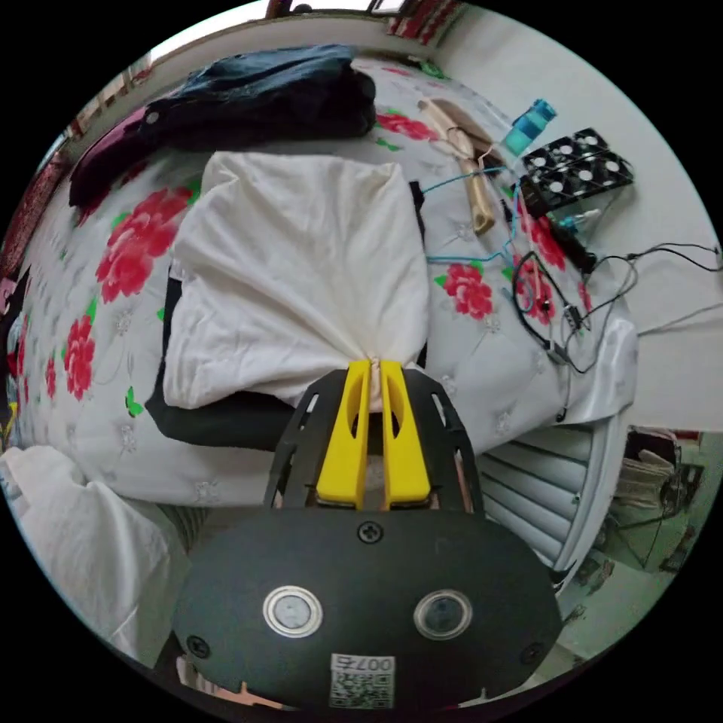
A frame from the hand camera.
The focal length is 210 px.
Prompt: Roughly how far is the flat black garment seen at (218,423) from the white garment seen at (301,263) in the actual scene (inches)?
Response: 6.9 in.

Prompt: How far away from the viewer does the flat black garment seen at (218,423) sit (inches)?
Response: 6.4 in.

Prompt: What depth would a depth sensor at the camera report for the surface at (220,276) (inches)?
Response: 6.8 in.

